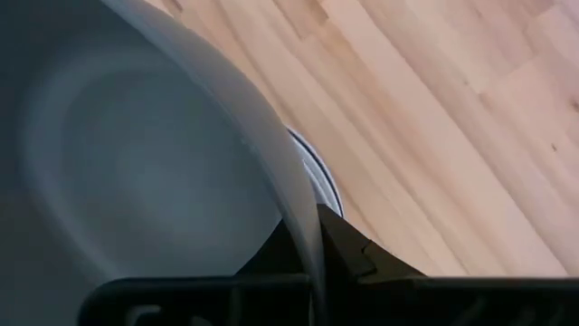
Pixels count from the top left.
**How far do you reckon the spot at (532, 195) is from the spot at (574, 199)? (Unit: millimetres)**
26 mm

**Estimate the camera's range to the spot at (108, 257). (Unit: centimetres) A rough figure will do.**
15 cm

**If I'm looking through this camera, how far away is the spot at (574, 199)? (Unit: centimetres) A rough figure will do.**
21 cm

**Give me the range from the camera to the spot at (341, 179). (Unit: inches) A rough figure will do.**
9 in

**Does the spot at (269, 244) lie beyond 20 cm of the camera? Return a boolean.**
False

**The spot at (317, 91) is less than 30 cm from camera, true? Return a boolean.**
True

